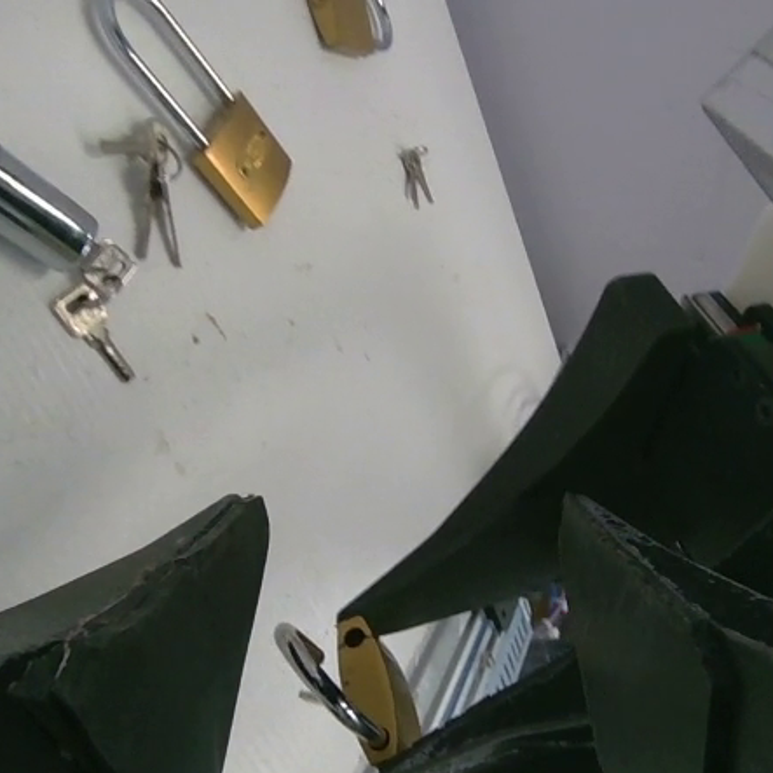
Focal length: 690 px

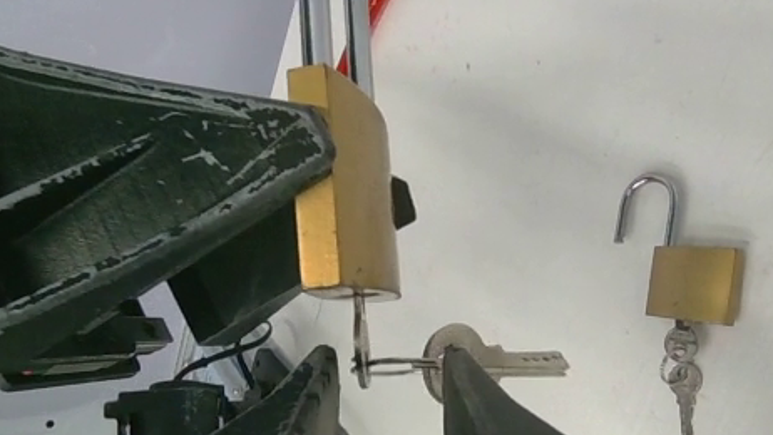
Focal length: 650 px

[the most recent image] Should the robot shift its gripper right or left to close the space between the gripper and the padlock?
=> right
